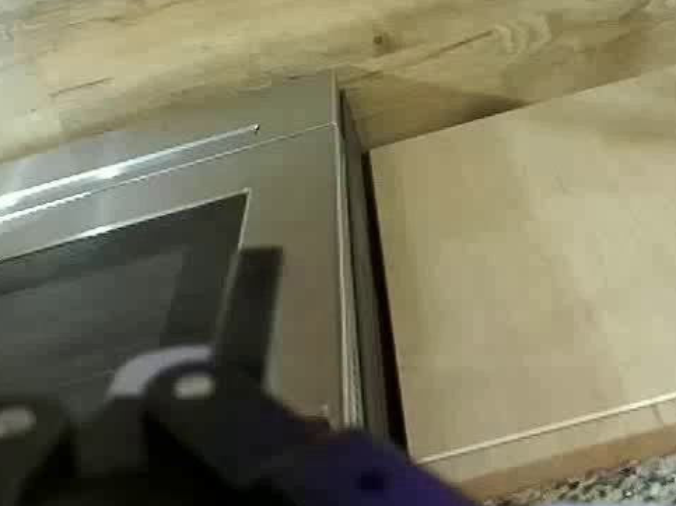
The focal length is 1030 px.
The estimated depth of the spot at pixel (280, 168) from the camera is 103 cm.
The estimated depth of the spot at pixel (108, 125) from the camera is 133 cm.
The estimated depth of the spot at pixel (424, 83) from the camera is 128 cm.
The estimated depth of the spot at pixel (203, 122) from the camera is 127 cm.
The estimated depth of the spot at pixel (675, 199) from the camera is 89 cm.
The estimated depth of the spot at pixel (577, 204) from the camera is 95 cm.
